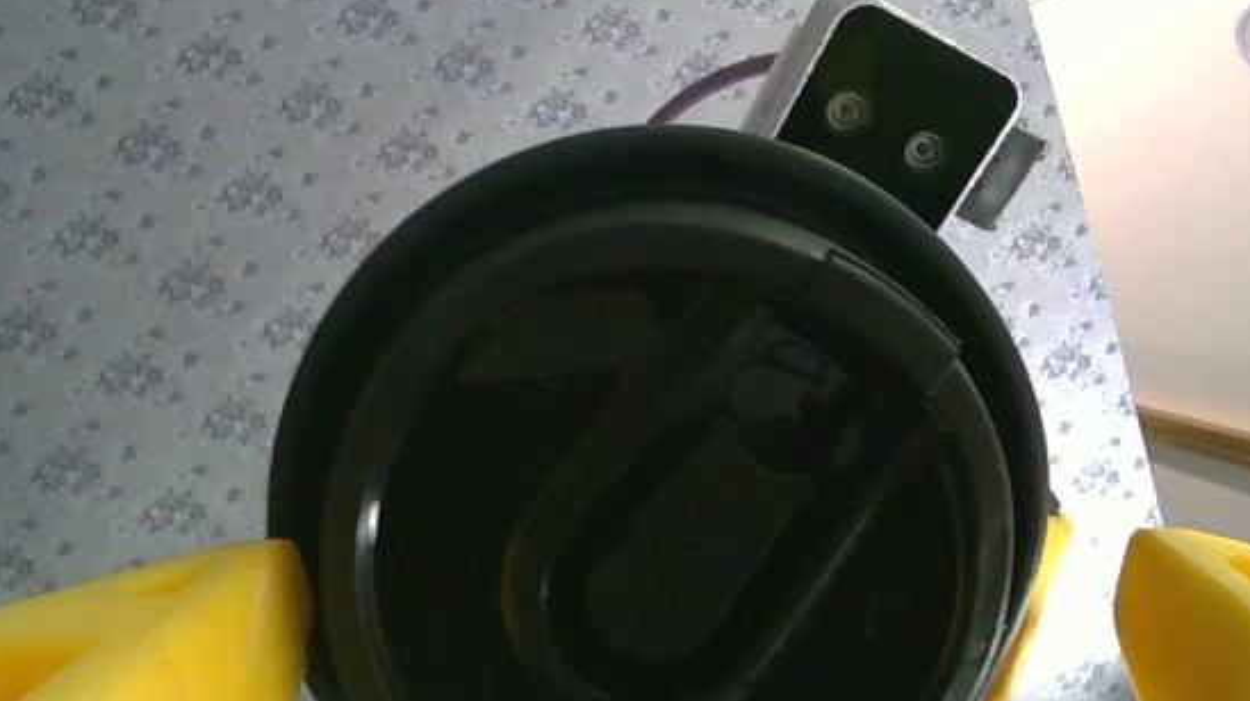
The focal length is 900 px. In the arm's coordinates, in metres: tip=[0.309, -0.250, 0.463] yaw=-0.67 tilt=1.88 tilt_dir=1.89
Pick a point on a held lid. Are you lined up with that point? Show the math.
Held lid: pixel (684, 542)
Going straight down, the gripper lands at: (706, 583)
Offset right in the image ~ -0.003 m
Offset up in the image ~ -0.005 m (as if seen from straight overhead; perspective puts the point's pixel above the landing spot)
Image right, in the arm's axes = (cos(yaw), sin(yaw)) = (cos(-0.67), sin(-0.67)) = (0.784, -0.621)
Image up, in the arm's axes = (-sin(yaw), cos(yaw)) = (0.621, 0.784)
Move = offset right * image right + offset up * image up = -0.003 * (0.784, -0.621) + (-0.005) * (0.621, 0.784) = (-0.005, -0.002) m
Target = tip + move = (0.309, -0.250) + (-0.005, -0.002) = (0.304, -0.252) m
Distance to move = sqrt((-0.005)**2 + (-0.002)**2) = 0.005 m
Lined up (within 0.02 m)? 0.005 < 0.02, so yes
